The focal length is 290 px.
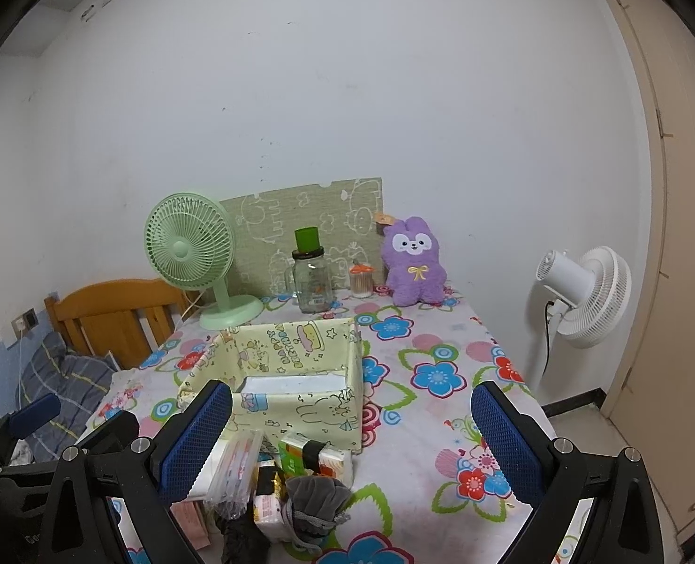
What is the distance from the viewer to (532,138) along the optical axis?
2.016 ft

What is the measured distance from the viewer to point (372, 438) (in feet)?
0.980

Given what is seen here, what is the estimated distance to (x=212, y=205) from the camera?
508 millimetres

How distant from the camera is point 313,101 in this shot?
2.019ft

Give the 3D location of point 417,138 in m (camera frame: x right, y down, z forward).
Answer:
(0.171, -0.360, 0.642)

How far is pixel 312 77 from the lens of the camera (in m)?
0.591

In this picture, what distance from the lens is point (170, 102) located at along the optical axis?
0.595 m

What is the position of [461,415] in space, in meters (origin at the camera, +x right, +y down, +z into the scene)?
(0.141, 0.163, 0.308)

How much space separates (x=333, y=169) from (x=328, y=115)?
14.4cm

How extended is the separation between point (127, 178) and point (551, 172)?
4.153ft

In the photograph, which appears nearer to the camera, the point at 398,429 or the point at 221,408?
the point at 221,408

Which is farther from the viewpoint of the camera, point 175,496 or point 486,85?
point 486,85

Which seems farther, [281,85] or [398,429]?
[281,85]

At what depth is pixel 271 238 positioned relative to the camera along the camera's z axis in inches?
29.07

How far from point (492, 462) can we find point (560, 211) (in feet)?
2.531

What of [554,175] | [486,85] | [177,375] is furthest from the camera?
[554,175]

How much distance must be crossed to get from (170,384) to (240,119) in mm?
639

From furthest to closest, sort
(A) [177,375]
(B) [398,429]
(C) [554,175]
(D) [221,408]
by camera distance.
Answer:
(C) [554,175] → (A) [177,375] → (B) [398,429] → (D) [221,408]

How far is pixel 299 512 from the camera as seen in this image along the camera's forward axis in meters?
0.183

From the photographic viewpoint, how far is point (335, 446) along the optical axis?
272mm

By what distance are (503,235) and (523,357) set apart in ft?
1.467

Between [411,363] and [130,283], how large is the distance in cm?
87.7

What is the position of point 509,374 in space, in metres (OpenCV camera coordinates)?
(0.239, 0.132, 0.362)
